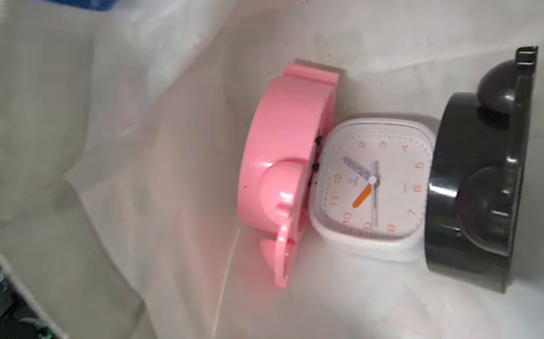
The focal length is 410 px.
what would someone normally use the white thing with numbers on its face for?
telling the time
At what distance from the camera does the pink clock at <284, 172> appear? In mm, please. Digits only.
241
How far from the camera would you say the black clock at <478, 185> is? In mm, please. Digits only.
193
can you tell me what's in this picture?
a pink clock, a white clock and a black clock are sitting close together on a pale, wrinkled plastic-like surface, with the white one's face toward the camera.
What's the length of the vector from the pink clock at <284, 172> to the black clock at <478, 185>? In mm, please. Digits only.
101
